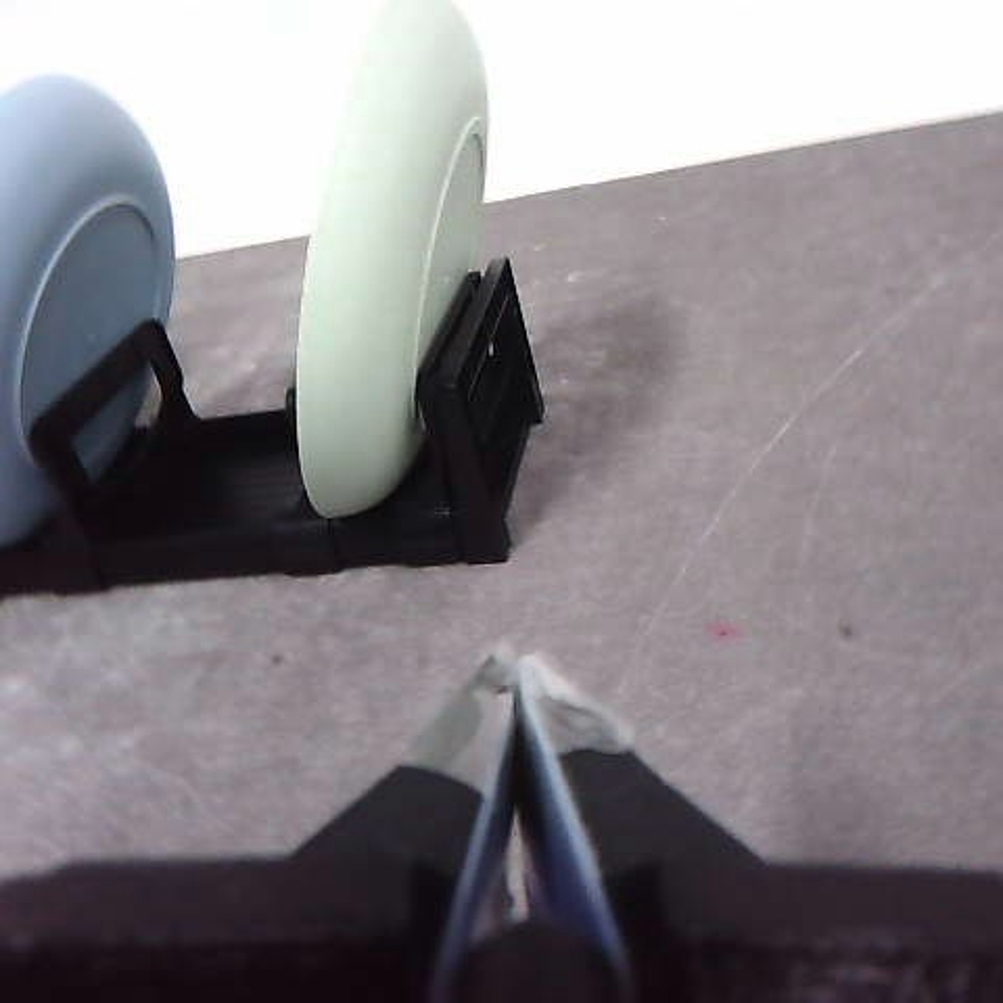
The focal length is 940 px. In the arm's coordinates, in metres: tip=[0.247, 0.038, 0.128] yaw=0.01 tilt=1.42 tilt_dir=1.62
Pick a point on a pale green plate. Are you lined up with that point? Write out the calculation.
Pale green plate: at (387, 249)
Spot straight below the gripper: below the image
Gap right in the image ≈ -0.036 m
Gap up in the image ≈ 0.181 m
Image right, in the arm's axes = (cos(yaw), sin(yaw)) = (cos(0.01), sin(0.01)) = (1.000, 0.010)
Image up, in the arm's axes = (-sin(yaw), cos(yaw)) = (-0.010, 1.000)
Move = gap right * image right + gap up * image up = -0.036 * (1.000, 0.010) + 0.181 * (-0.010, 1.000) = (-0.038, 0.181) m
Target = tip + move = (0.247, 0.038) + (-0.038, 0.181) = (0.209, 0.219) m
Distance to move = sqrt((-0.038)^2 + 0.181^2) = 0.185 m
Lined up (within 0.02 m)? 0.185 >= 0.02, so no
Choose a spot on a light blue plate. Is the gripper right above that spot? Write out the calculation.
Light blue plate: at (19, 316)
Spot straight below the gripper: below the image
Gap right in the image ≈ -0.178 m
Gap up in the image ≈ 0.220 m
Image right, in the arm's axes = (cos(yaw), sin(yaw)) = (cos(0.01), sin(0.01)) = (1.000, 0.010)
Image up, in the arm's axes = (-sin(yaw), cos(yaw)) = (-0.010, 1.000)
Move = gap right * image right + gap up * image up = -0.178 * (1.000, 0.010) + 0.220 * (-0.010, 1.000) = (-0.180, 0.218) m
Target = tip + move = (0.247, 0.038) + (-0.180, 0.218) = (0.067, 0.256) m
Distance to move = sqrt((-0.180)^2 + 0.218^2) = 0.283 m
Lined up (within 0.02 m)? 0.283 >= 0.02, so no
